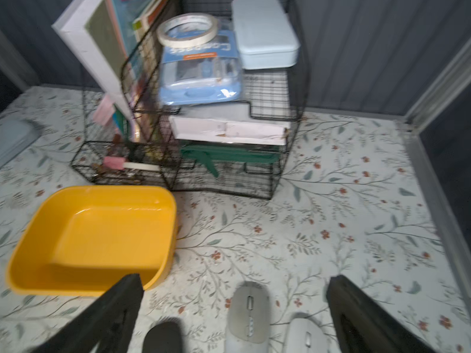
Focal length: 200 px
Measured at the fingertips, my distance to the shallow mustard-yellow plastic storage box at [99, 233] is 40 cm.
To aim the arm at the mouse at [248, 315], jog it 1 cm right and 23 cm down.
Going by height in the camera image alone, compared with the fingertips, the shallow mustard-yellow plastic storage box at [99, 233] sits higher.
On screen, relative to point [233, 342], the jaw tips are higher.
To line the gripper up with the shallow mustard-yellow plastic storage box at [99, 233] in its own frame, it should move 27 cm left and 18 cm down.
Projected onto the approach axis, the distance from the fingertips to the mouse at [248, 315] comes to 12 cm.
